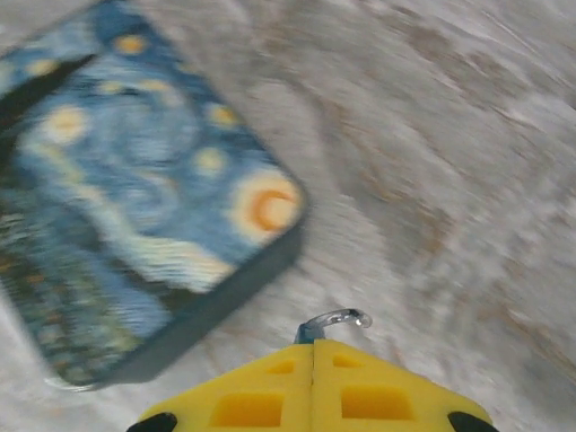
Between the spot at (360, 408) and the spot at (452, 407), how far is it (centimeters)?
1.6 centimeters
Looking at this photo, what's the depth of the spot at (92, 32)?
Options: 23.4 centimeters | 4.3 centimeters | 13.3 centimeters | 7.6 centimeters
23.4 centimeters
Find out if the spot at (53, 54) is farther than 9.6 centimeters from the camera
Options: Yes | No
Yes
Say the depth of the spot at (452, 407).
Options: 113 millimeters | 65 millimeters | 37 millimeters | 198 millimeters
65 millimeters
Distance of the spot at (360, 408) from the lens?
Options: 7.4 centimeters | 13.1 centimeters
7.4 centimeters
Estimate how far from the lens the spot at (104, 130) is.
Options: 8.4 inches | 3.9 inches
8.4 inches
